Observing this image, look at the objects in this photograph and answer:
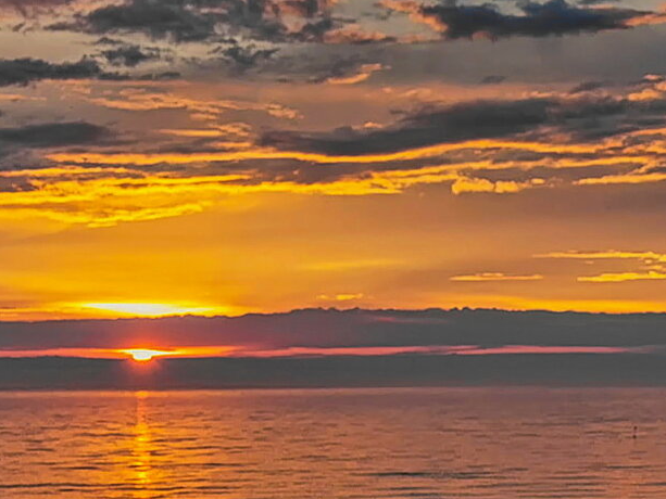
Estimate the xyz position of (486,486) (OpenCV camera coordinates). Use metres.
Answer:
(8.96, 13.88, 73.78)

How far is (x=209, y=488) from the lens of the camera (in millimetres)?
75195

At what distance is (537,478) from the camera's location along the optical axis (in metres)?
78.7

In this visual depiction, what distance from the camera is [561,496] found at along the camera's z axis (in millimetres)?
67541

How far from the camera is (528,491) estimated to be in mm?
70150

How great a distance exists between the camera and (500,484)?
247ft

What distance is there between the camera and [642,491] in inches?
2708

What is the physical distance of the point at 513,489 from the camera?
71.7 meters

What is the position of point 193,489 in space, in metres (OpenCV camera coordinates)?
(-8.15, 14.14, 74.66)

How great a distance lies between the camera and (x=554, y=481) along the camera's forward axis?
77.0 m

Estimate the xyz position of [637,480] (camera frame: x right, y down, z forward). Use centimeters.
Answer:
(1848, 1403, 7638)

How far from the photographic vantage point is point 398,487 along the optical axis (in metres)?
73.1
